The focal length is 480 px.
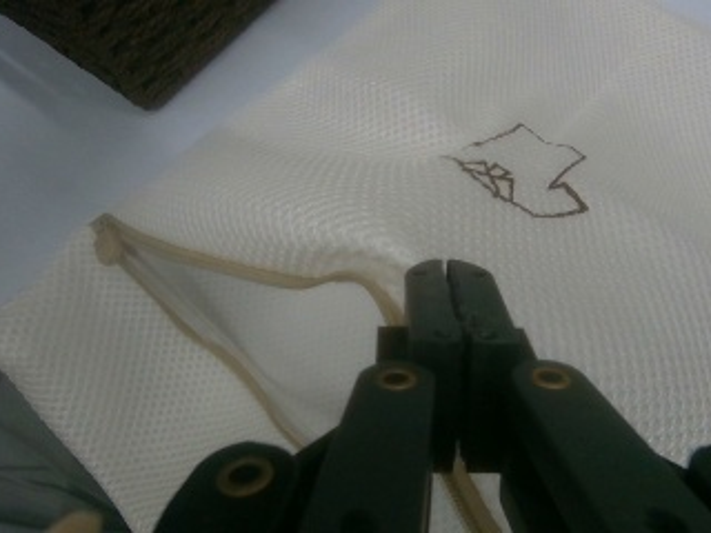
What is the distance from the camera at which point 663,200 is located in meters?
0.227

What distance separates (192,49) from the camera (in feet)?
0.977

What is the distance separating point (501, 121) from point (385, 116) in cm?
6.5

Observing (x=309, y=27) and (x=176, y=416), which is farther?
(x=309, y=27)

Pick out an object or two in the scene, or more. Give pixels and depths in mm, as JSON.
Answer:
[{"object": "small brown drawing", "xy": [525, 172], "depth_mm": 241}, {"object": "beige zipper", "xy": [252, 276], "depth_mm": 225}]

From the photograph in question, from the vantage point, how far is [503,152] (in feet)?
0.818

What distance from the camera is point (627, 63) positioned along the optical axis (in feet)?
0.850

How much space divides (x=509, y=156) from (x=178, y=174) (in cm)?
17.0

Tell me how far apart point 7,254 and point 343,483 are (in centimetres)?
31.2

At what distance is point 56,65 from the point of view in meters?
0.338

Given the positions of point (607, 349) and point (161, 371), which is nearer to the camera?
point (607, 349)

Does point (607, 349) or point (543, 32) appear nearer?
point (607, 349)

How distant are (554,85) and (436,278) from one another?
0.660ft

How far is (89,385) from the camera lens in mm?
229

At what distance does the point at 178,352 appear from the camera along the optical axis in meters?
0.236

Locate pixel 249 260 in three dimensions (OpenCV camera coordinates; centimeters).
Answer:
(-4.7, -0.3, 22.3)

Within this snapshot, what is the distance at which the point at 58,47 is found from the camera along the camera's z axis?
12.02 inches

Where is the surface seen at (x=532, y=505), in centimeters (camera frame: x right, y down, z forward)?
(2.6, 3.5, 6.7)
